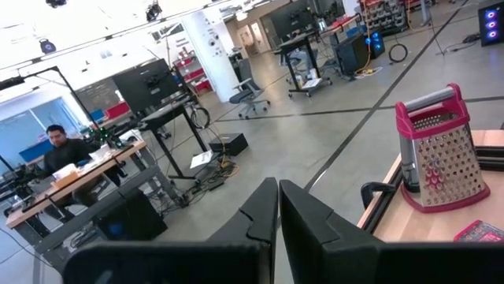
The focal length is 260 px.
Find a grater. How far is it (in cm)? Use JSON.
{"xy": [443, 185], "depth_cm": 51.8}
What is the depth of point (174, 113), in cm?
312.7
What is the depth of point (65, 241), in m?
2.447
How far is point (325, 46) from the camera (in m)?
4.914
